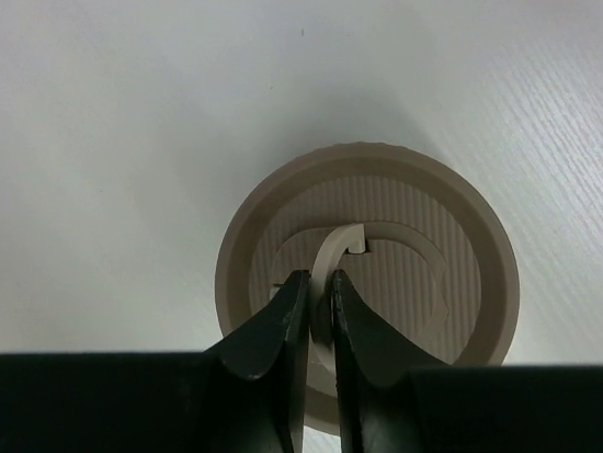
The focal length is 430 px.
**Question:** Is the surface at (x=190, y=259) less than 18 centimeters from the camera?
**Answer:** No

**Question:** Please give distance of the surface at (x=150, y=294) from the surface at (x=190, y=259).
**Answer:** 3.2 centimeters

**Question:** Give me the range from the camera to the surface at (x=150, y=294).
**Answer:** 24.4 centimeters

